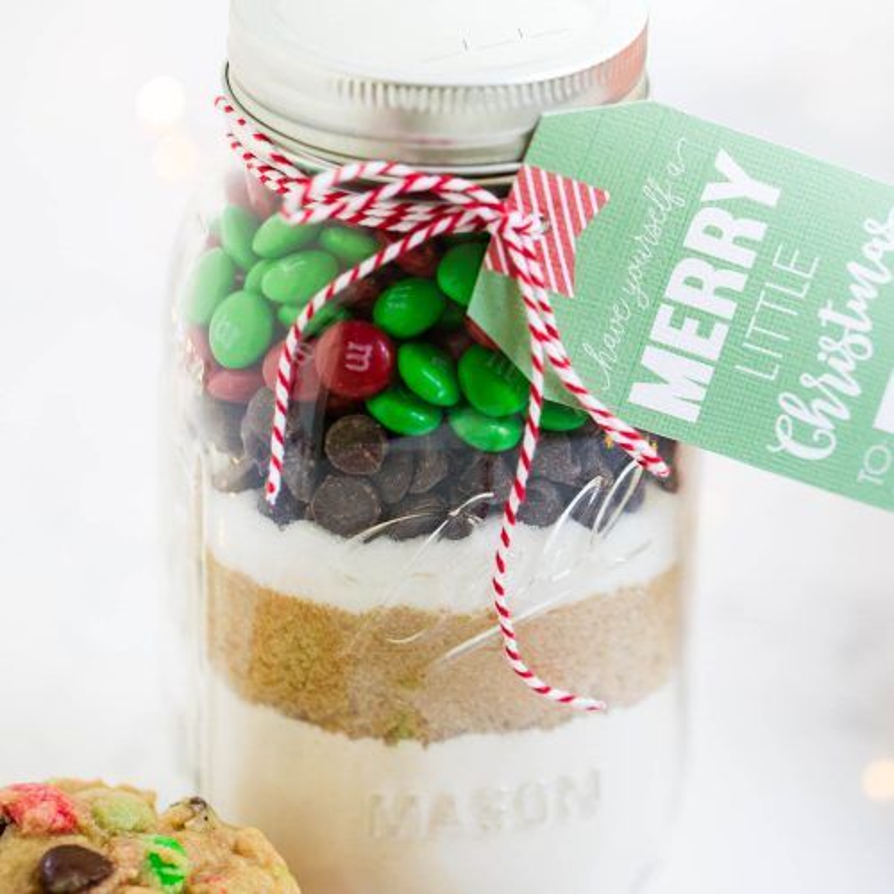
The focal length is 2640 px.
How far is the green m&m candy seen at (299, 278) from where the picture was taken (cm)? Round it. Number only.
44
